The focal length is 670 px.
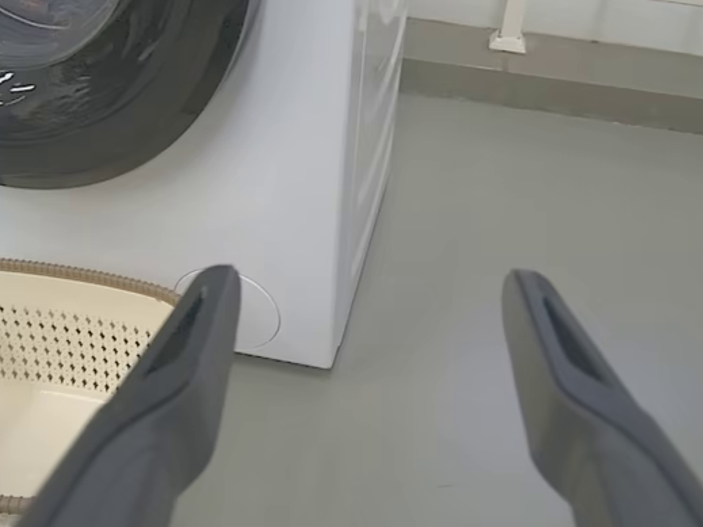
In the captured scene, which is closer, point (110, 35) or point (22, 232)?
point (110, 35)

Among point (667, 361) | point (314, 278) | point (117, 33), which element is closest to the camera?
point (117, 33)

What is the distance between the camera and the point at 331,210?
542 mm

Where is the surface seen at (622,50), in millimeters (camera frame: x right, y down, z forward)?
(545, -424, 1298)

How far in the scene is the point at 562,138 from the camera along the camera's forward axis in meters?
1.124

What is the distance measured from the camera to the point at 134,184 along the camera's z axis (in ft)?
1.848

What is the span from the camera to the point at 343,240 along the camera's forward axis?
0.581m

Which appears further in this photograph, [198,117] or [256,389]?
[256,389]

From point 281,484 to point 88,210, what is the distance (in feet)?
0.941

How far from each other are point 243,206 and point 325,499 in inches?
9.78

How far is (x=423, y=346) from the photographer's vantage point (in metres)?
0.719

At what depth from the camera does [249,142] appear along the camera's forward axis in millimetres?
517

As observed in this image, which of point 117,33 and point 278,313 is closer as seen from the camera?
point 117,33

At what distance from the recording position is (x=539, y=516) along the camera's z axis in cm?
57.4

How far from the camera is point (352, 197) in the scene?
0.589 meters

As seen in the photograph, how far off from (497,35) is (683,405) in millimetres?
795

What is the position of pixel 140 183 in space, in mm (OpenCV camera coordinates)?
(-177, -67, 561)

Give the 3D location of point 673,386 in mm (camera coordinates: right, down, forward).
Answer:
(325, 123, 694)

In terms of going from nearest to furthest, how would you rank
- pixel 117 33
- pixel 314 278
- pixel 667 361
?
pixel 117 33 → pixel 314 278 → pixel 667 361

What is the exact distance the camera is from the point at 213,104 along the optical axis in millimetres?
503

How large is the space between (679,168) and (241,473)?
0.842 m

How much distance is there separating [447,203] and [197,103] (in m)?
0.540

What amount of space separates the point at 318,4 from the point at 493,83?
2.665 ft
